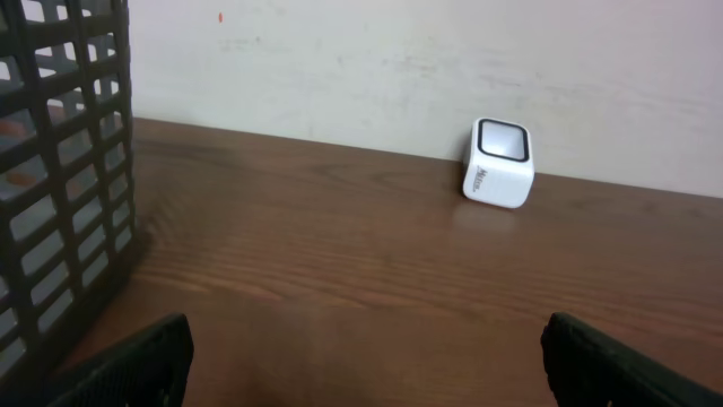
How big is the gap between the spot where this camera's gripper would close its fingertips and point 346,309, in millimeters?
233

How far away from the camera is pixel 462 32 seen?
533 mm

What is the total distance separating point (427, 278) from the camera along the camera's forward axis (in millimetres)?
370

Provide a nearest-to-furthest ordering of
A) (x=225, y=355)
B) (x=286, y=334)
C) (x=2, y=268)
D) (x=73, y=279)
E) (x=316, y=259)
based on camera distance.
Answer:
(x=2, y=268)
(x=73, y=279)
(x=225, y=355)
(x=286, y=334)
(x=316, y=259)

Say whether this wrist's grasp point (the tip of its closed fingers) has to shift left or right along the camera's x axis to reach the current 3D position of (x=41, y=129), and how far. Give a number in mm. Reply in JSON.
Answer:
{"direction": "left", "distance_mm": 155}

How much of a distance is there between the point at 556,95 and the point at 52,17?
61.4 centimetres

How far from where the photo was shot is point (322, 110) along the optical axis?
0.595 m

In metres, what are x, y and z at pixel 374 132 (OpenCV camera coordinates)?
(0.016, -0.119, 0.613)

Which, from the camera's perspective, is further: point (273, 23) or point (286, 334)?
point (273, 23)

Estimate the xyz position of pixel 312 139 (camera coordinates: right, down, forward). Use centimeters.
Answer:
(-8.8, -10.9, 62.0)

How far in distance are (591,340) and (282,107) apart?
1.898 ft

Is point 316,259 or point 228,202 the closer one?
point 316,259

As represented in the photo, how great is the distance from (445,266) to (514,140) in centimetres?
24.6

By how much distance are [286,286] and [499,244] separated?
0.258 meters

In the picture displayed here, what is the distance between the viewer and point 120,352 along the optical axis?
71 mm

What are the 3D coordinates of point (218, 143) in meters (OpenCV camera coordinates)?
(-0.224, -0.094, 0.561)

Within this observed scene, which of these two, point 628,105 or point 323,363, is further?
point 628,105

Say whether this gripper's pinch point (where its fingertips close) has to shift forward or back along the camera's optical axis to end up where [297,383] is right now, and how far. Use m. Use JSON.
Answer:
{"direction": "forward", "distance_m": 0.162}

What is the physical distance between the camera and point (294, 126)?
1.997ft

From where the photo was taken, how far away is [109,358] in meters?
0.069

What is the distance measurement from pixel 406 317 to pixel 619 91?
525 mm

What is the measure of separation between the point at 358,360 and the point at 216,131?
461mm

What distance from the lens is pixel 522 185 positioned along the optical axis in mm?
497

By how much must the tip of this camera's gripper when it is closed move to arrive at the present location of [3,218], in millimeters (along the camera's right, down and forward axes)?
(-163, -27, 70)

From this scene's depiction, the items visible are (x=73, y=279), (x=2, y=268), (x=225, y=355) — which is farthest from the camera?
(x=225, y=355)

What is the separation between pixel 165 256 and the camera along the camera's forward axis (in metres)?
0.343

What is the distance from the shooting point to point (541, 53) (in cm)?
54.8
